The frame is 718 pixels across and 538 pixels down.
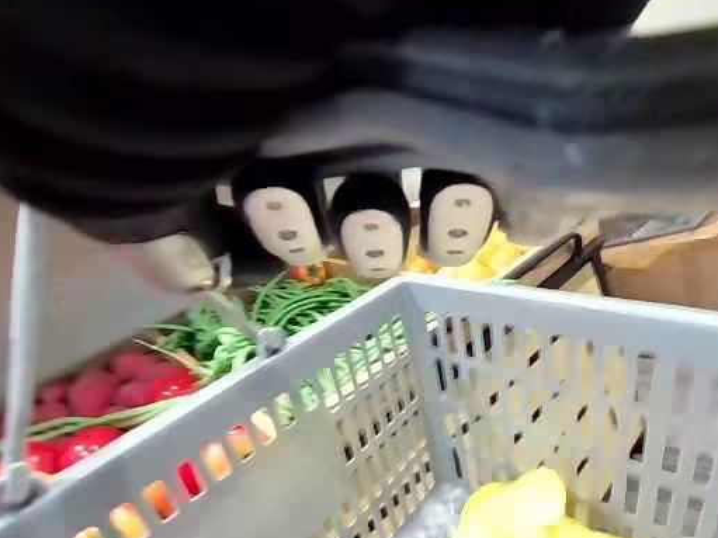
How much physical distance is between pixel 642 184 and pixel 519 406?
0.23 m

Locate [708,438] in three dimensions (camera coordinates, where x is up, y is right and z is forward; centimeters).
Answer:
(-7.8, 16.0, 18.9)

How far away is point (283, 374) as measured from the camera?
0.769ft

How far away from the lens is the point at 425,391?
0.31 meters

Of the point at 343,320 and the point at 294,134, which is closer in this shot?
the point at 294,134

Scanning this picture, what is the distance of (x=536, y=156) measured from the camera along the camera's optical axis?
6.0 cm

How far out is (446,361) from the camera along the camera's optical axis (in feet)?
0.96

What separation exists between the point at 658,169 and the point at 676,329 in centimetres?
16.7

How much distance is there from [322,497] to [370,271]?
203 mm

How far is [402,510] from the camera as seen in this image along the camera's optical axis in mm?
299

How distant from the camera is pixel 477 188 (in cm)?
7.9

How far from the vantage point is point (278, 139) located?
72 mm

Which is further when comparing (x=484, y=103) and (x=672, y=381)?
(x=672, y=381)

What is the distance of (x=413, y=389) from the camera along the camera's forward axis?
1.000 ft

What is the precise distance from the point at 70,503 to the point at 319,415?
122mm

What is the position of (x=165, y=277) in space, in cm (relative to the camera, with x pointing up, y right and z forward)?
(-0.2, -4.3, 9.6)

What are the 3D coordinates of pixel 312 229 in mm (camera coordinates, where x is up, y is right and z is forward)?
(8, -10, 91)

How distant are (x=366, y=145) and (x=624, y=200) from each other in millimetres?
43

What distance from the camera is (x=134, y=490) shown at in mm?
184

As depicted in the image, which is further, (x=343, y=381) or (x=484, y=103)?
(x=343, y=381)
